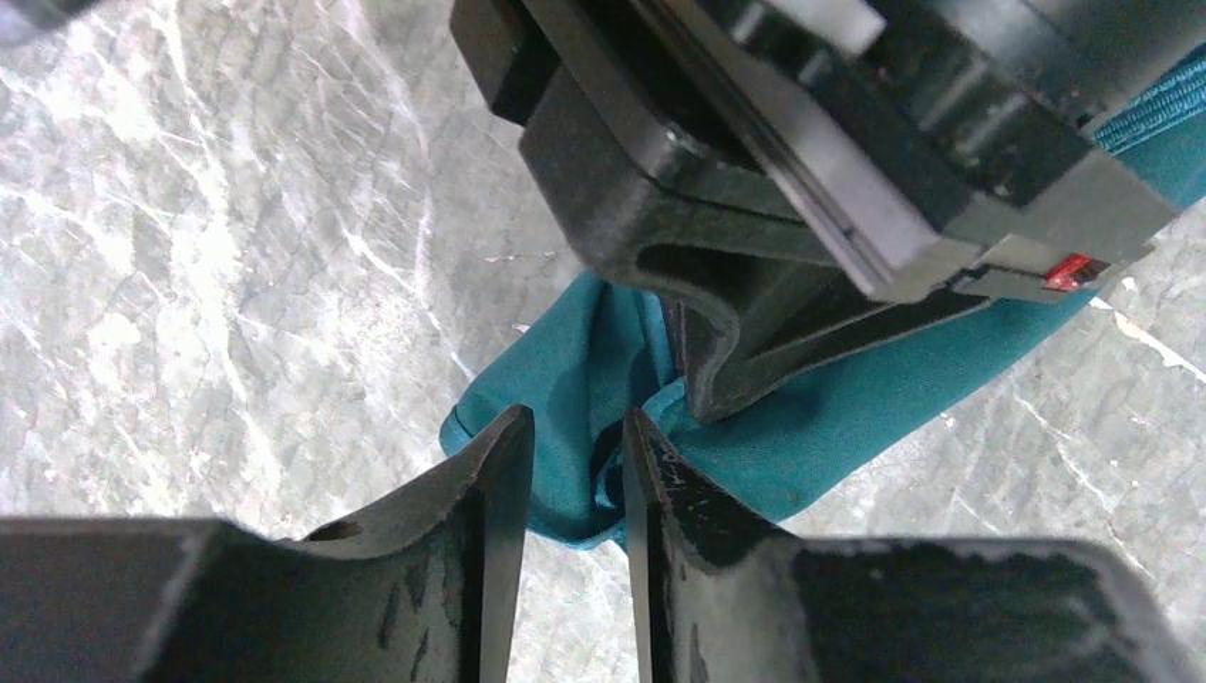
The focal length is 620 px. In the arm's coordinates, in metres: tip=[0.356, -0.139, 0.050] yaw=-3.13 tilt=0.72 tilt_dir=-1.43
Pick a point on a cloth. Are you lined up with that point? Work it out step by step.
Cloth: at (588, 369)
Spot straight below the gripper: (583, 404)
Error right in the picture ≈ 0.001 m
Error up in the picture ≈ 0.008 m
Picture right, in the arm's axes = (cos(yaw), sin(yaw)) = (cos(-3.13), sin(-3.13)) = (-1.000, -0.012)
Picture up, in the arm's axes = (-sin(yaw), cos(yaw)) = (0.012, -1.000)
Move = error right * picture right + error up * picture up = 0.001 * (-1.000, -0.012) + 0.008 * (0.012, -1.000) = (-0.001, -0.008) m
New position = tip + move = (0.356, -0.139) + (-0.001, -0.008) = (0.355, -0.147) m
Distance to move = sqrt((-0.001)^2 + (-0.008)^2) = 0.008 m
Lined up (within 0.02 m)? 0.008 < 0.02, so yes
